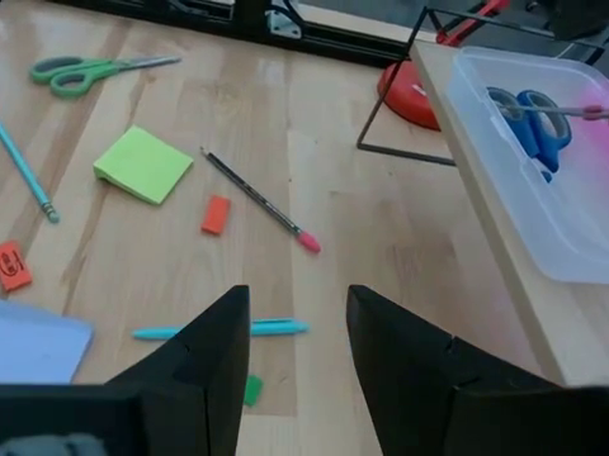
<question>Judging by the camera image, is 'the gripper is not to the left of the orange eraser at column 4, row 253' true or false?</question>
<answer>True</answer>
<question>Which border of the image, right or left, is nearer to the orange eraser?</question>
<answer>Left</answer>
